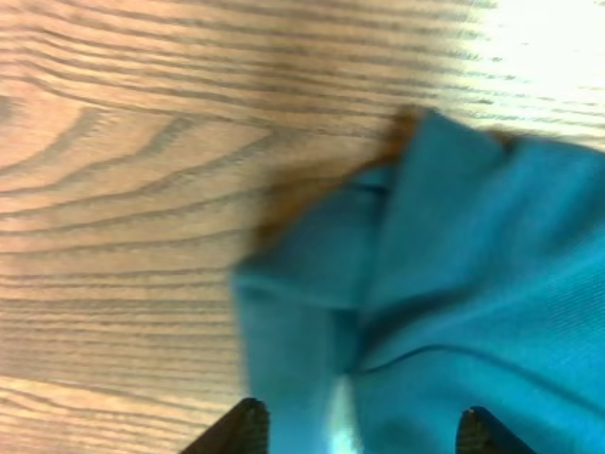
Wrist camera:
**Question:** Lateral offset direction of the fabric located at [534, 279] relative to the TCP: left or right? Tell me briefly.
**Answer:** right

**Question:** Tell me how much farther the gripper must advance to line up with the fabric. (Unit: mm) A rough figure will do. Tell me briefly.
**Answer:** It's 72 millimeters.

